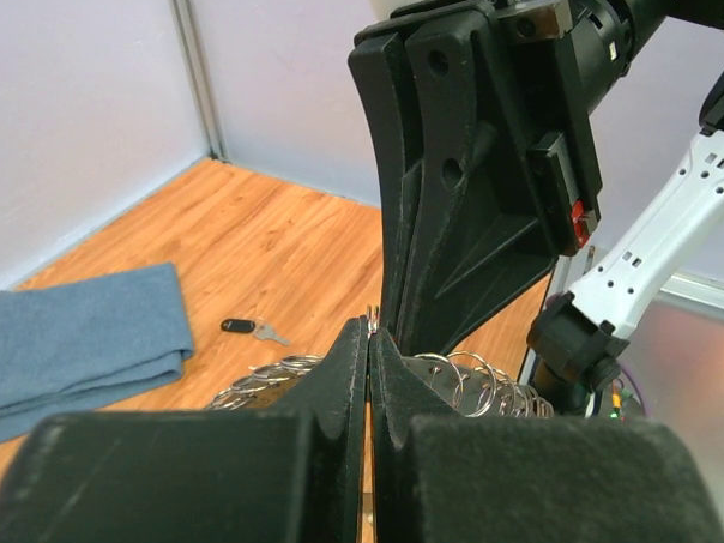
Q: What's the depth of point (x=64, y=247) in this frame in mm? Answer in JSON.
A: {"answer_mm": 762}
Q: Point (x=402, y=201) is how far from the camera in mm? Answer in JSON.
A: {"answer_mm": 169}
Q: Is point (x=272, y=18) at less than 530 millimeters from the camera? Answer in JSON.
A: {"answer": false}
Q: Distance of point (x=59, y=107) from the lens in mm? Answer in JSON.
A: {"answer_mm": 702}
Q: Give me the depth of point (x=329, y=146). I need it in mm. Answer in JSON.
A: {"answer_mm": 882}
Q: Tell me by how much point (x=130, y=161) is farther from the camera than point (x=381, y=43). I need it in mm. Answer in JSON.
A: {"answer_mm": 687}
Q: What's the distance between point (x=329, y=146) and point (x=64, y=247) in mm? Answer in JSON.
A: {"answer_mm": 480}
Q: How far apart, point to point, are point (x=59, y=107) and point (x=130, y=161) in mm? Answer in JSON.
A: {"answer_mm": 152}
